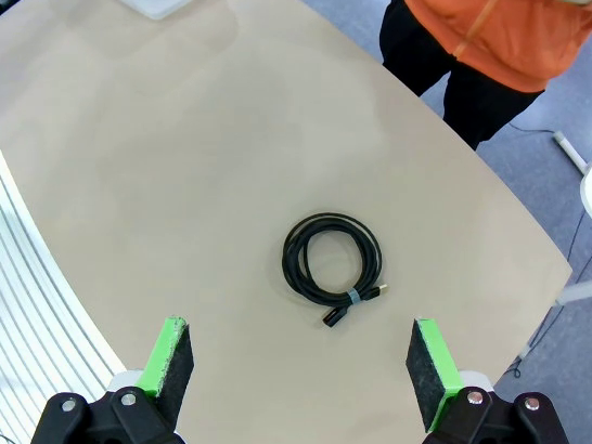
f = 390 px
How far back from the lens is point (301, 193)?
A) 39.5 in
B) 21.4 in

B

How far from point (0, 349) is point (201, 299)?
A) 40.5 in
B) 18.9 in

B

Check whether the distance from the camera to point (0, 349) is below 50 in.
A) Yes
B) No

A

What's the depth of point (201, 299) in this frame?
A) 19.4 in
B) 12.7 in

A

